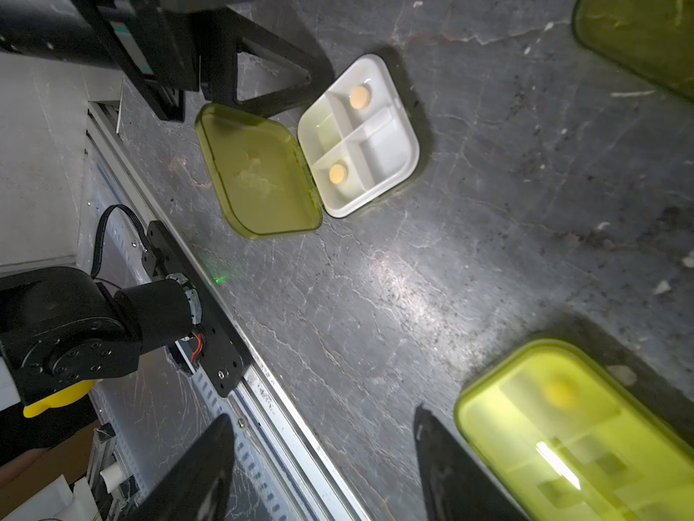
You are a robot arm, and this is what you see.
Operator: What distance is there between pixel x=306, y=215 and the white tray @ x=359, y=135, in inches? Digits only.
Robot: 2.3
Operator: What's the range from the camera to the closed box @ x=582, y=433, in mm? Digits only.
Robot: 133
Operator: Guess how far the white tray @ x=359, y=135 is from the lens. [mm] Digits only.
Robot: 167
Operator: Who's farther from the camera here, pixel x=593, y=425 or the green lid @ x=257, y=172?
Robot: green lid @ x=257, y=172
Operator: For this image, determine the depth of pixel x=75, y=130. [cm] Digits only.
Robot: 40.1
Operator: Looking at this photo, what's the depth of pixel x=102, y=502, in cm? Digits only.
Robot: 61.6
